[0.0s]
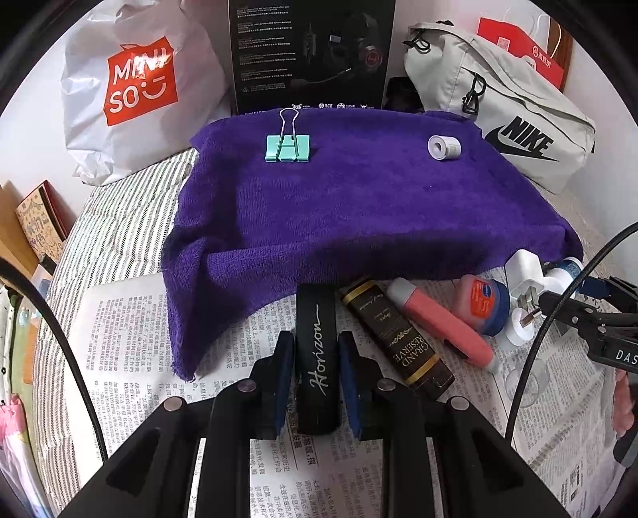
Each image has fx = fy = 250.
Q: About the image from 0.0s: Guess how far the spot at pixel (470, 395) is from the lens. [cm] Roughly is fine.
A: Roughly 11 cm.
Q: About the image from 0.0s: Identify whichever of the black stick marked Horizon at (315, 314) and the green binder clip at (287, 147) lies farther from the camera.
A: The green binder clip is the more distant one.
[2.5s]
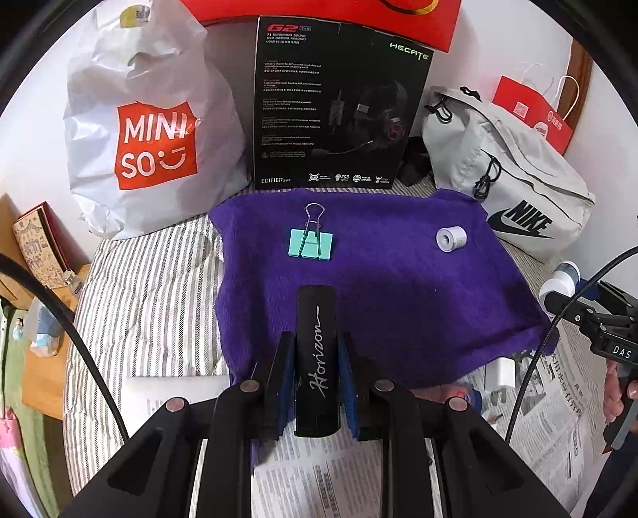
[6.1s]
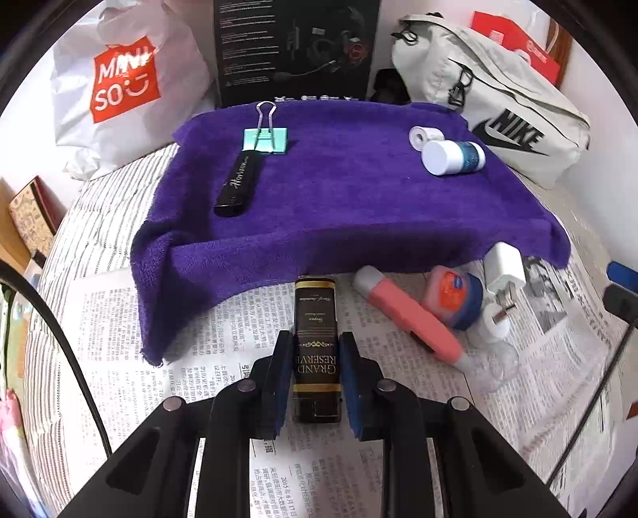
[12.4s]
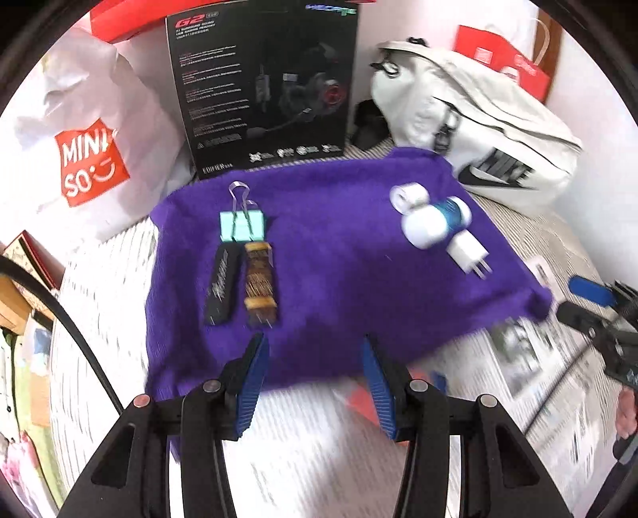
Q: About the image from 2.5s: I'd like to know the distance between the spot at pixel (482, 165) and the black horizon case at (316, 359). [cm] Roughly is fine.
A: It comes to 33 cm.
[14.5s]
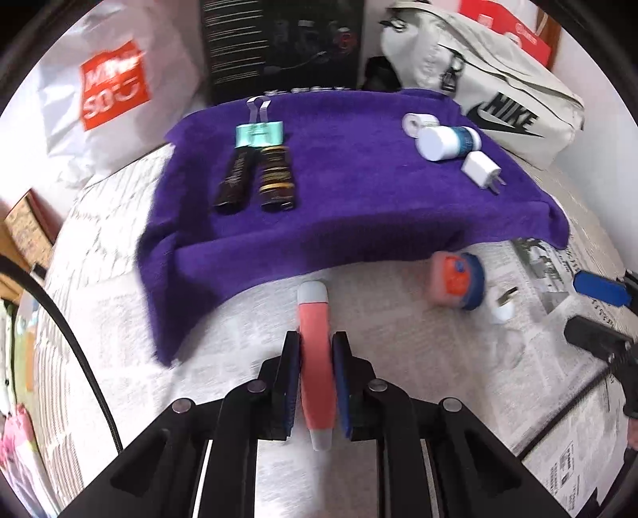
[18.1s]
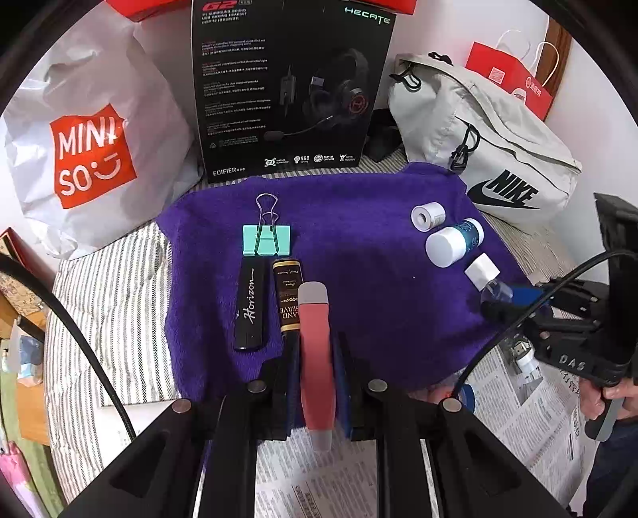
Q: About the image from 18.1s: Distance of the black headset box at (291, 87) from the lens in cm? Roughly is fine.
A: It's about 20 cm away.
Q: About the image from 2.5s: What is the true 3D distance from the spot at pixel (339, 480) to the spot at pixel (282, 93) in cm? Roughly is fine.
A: Best guess: 36 cm.
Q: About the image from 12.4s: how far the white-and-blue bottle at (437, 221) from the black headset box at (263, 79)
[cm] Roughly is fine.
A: 24 cm or so.
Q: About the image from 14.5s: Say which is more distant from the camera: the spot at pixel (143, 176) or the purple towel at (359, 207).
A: The more distant is the spot at pixel (143, 176).
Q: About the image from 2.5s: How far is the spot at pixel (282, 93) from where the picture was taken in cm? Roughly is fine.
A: The camera is 21 cm from the spot at pixel (282, 93).
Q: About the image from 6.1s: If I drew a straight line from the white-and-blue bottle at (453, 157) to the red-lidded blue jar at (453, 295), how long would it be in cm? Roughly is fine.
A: Looks like 15 cm.
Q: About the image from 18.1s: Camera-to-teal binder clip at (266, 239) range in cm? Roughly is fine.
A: About 21 cm from the camera.
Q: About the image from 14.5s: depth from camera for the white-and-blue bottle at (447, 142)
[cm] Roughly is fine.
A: It's 18 cm away.
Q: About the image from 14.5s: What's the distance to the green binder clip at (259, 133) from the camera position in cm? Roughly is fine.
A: Around 20 cm.
